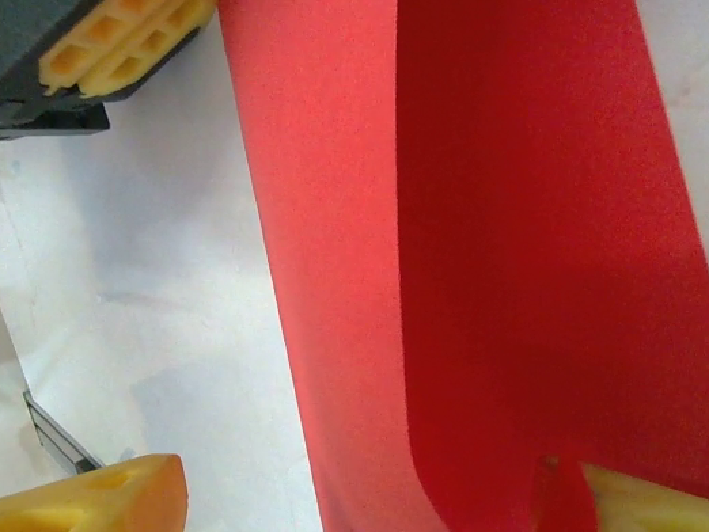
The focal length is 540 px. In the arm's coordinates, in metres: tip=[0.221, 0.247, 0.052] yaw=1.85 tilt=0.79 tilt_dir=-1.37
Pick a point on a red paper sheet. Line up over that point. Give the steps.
Red paper sheet: at (497, 300)
Spot straight below the gripper: (477, 396)
Gap right in the picture ~ 0.002 m
Gap up in the picture ~ 0.023 m
Picture right, in the arm's axes = (cos(yaw), sin(yaw)) = (cos(1.85), sin(1.85)) = (-0.276, 0.961)
Picture up, in the arm's axes = (-sin(yaw), cos(yaw)) = (-0.961, -0.276)
Move = gap right * picture right + gap up * picture up = 0.002 * (-0.276, 0.961) + 0.023 * (-0.961, -0.276) = (-0.023, -0.004) m
Goal = tip + move = (0.221, 0.247) + (-0.023, -0.004) = (0.198, 0.243) m
Length of the move = sqrt((-0.023)**2 + (-0.004)**2) = 0.023 m
Lined up to begin with (within 0.02 m)? 0.023 >= 0.02, so no
